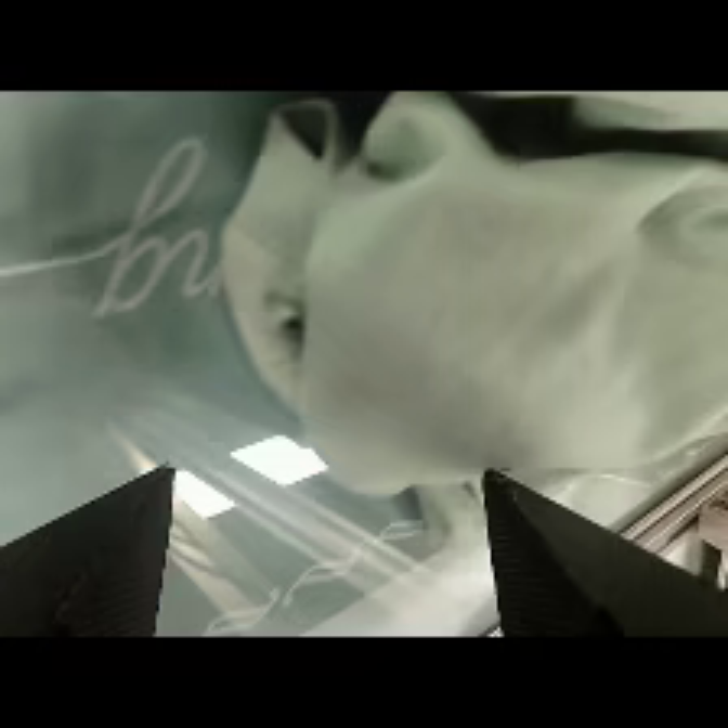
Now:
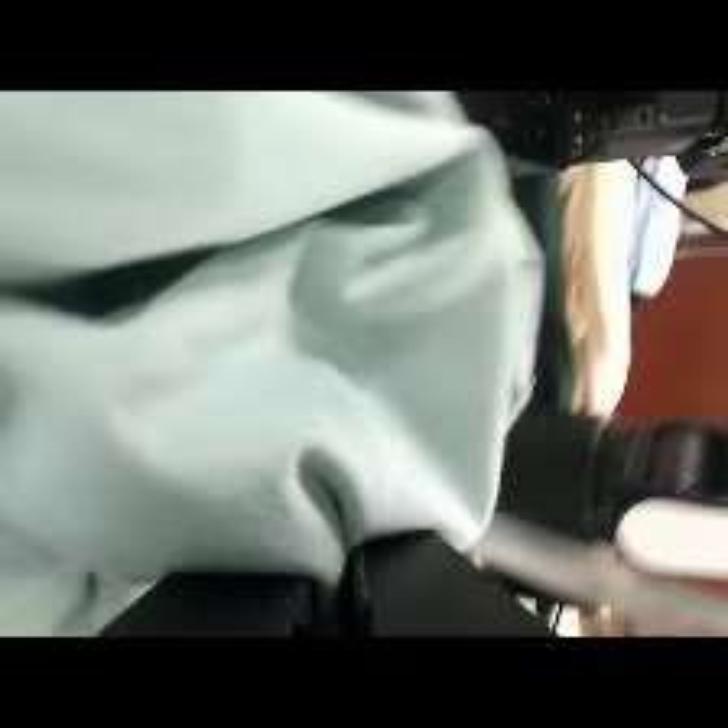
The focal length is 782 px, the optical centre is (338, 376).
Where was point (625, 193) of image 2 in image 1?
out of view
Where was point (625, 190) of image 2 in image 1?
out of view
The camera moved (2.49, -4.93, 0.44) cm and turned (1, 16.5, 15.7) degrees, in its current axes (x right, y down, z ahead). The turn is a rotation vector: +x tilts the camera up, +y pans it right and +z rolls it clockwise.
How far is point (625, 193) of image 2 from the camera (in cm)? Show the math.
Same point in image 1: out of view, so can't triangulate
Estimated depth ≈ 67.6 cm
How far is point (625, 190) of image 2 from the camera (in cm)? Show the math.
Same point in image 1: out of view, so can't triangulate
Estimated depth ≈ 67.2 cm
